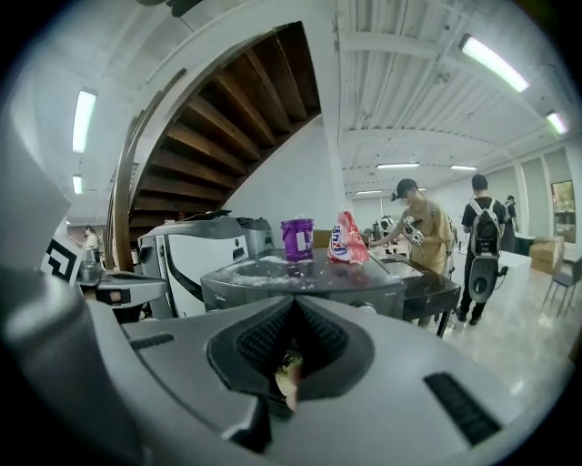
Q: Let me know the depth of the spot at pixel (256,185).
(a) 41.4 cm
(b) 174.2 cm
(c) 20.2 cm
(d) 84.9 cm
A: (b)
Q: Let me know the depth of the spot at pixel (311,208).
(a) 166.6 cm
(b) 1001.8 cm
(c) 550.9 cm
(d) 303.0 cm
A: (a)
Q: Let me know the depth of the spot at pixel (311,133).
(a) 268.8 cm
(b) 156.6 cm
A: (b)
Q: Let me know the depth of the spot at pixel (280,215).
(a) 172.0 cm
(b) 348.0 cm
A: (a)
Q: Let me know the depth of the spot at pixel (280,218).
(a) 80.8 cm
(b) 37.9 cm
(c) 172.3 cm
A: (c)
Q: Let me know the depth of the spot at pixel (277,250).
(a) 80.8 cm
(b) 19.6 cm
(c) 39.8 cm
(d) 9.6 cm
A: (a)
